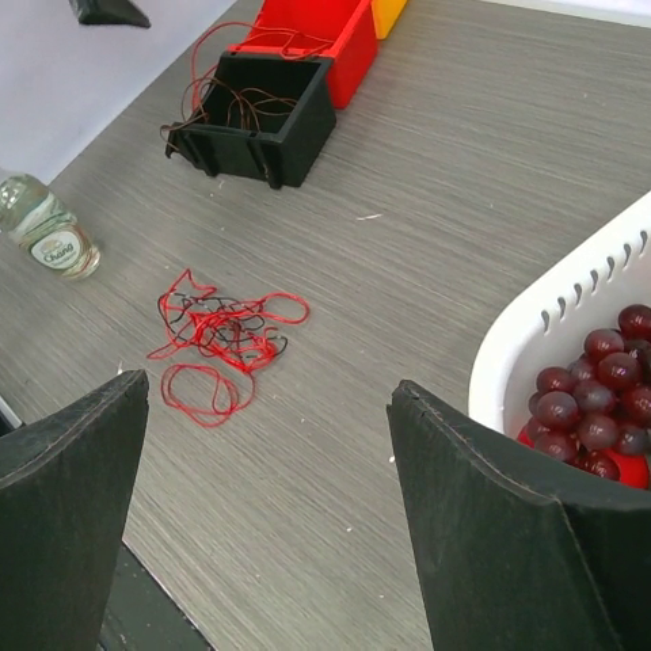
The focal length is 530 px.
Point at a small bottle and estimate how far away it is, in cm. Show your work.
Location: (22, 204)
Endpoints: (8, 235), (52, 191)
Apparent span = sqrt((52 - 8)**2 + (235 - 191)**2) = 62 px
Actual span ~ 6.2 cm
Depth = focal length * actual span / apparent span = 530 * 6.2 / 62 = 53.0 cm
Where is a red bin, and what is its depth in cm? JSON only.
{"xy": [303, 23], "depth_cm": 64.9}
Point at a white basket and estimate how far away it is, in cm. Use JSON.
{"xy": [646, 258], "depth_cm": 29.6}
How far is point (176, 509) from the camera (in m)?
0.442
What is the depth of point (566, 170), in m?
0.482
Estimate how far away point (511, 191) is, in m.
0.489
